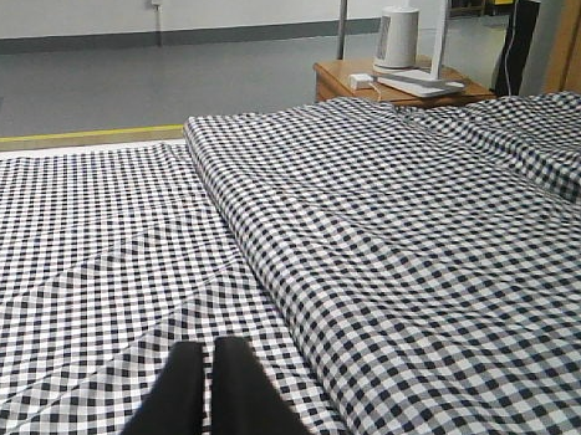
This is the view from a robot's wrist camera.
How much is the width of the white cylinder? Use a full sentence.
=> To fit around the white cylinder, the fingers should spread 0.12 meters.
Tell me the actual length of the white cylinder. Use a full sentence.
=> Lengthwise, the white cylinder comes in at around 0.19 meters.
